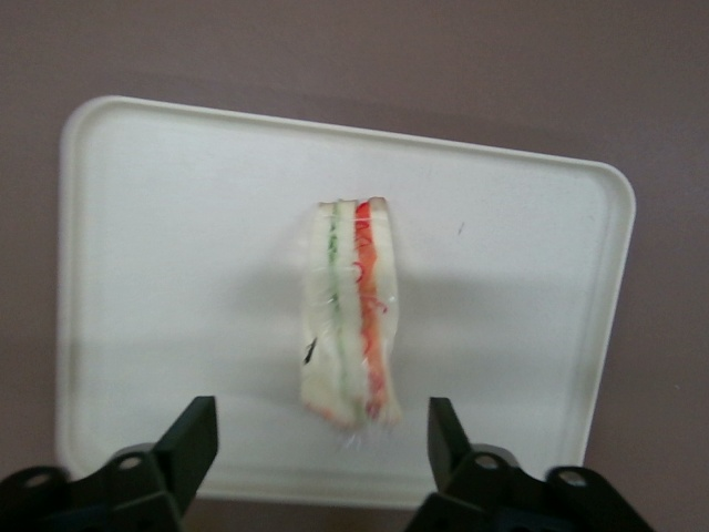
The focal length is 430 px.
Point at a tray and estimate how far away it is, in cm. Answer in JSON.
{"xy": [188, 202], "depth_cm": 28.1}
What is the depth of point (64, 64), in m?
0.265
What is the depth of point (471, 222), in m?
0.299
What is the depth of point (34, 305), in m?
0.285
